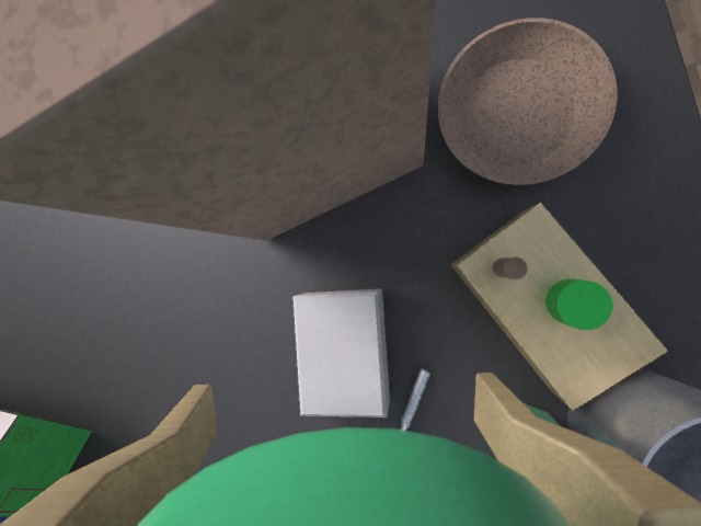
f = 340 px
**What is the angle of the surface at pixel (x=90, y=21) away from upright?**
approx. 90 degrees

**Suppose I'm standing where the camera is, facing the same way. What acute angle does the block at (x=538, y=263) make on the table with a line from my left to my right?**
approx. 52 degrees

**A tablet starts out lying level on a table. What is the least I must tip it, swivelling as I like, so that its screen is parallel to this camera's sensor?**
approx. 11 degrees

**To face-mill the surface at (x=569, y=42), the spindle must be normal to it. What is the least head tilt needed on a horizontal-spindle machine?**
approx. 37 degrees

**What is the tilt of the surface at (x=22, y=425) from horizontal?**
approx. 90 degrees

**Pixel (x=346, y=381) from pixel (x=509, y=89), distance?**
approx. 15 centimetres

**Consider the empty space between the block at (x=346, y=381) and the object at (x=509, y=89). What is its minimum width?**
approx. 6 centimetres

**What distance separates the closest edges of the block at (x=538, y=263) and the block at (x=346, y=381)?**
approx. 3 centimetres

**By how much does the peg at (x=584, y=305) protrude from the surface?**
approx. 1 centimetre

